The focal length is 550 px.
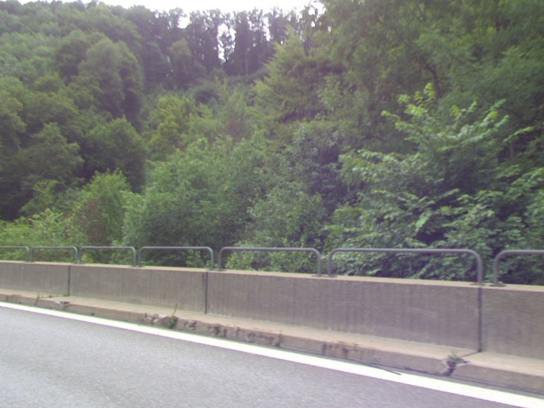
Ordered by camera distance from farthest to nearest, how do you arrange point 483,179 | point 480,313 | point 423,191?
point 423,191 > point 483,179 > point 480,313

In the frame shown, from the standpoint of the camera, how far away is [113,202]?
44698 mm

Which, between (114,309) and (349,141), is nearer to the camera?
(114,309)

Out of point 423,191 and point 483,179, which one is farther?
point 423,191

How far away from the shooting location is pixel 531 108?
49.7 ft

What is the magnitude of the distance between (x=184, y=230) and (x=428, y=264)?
20.4 meters

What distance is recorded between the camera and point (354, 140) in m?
19.5

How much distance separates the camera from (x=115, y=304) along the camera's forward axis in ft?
37.5

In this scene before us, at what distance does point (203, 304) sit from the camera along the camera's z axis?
9353 millimetres

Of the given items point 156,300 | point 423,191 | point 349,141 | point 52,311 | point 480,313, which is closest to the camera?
point 480,313

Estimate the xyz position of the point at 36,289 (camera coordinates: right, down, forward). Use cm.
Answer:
(-572, 204, 1399)

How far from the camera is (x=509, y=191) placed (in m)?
12.5

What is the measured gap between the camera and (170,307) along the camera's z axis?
33.0ft

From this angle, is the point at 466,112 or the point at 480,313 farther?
the point at 466,112

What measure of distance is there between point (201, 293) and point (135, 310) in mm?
1772

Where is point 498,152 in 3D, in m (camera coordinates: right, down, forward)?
(5.64, -1.26, 13.21)

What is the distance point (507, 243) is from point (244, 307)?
639 cm

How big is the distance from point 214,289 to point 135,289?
242cm

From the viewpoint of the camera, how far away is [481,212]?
12218 millimetres

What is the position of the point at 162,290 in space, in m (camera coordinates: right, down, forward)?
(-1.99, 1.56, 10.27)

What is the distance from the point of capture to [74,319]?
1061 cm

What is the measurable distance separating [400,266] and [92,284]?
679cm

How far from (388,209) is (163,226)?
1799cm
